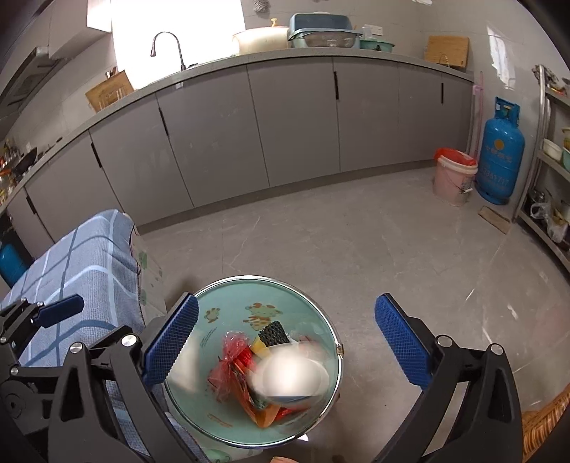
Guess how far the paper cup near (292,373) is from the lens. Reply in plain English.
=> It's about 0.26 m away.
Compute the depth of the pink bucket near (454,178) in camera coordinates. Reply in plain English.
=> 0.87 m or so.
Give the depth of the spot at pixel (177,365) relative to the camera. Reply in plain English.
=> The camera is 0.23 m from the spot at pixel (177,365).
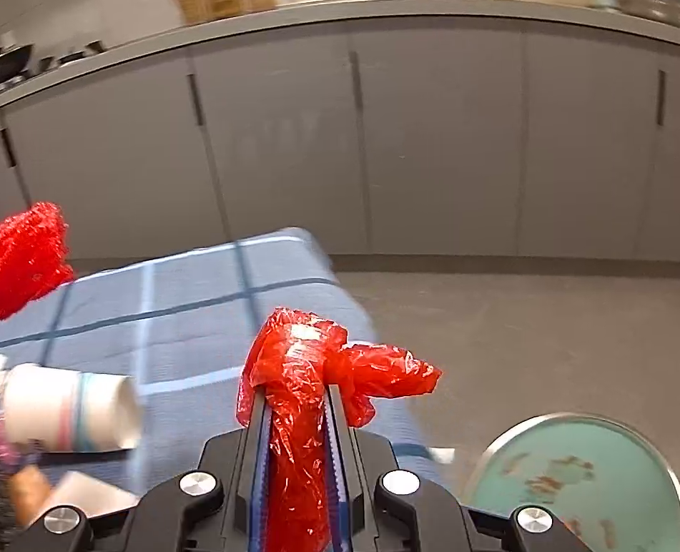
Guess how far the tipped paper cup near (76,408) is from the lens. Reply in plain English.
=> It's about 0.24 m away.
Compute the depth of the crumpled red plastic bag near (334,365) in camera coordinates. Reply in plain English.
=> 0.13 m or so.
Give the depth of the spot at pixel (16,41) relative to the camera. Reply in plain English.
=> The camera is 1.50 m from the spot at pixel (16,41).
